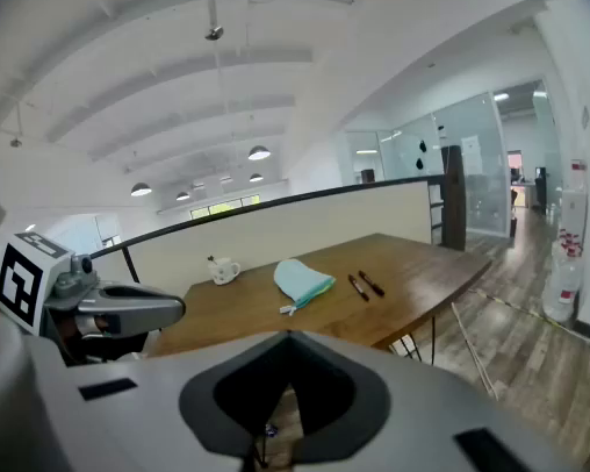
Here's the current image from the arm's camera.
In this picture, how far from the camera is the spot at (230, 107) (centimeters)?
326.2 centimeters
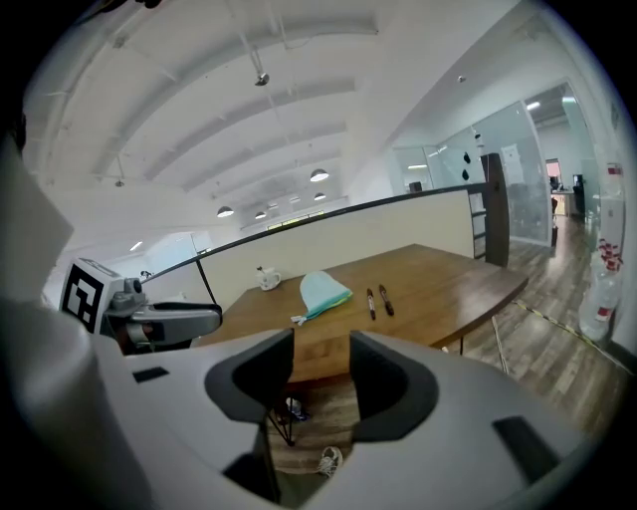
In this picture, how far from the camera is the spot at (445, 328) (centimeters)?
21.6 centimeters
